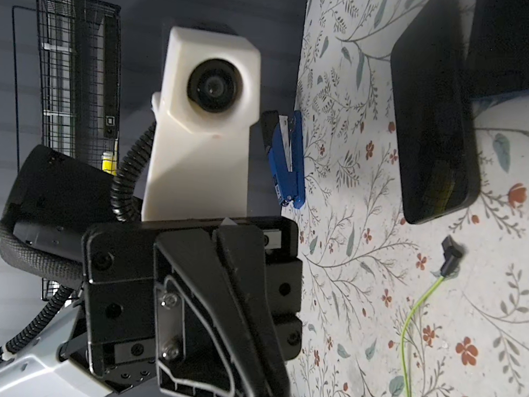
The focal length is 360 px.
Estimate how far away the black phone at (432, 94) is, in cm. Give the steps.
Actual size: about 14.8 cm
Endpoints: (424, 5), (443, 214)
Size in pixels = sqrt((443 - 424)^2 + (214 - 5)^2) = 210 px
Distance = focal length * actual size / size in pixels = 360 * 14.8 / 210 = 25.4 cm
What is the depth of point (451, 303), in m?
0.240
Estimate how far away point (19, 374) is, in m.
0.259
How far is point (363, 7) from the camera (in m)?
0.386
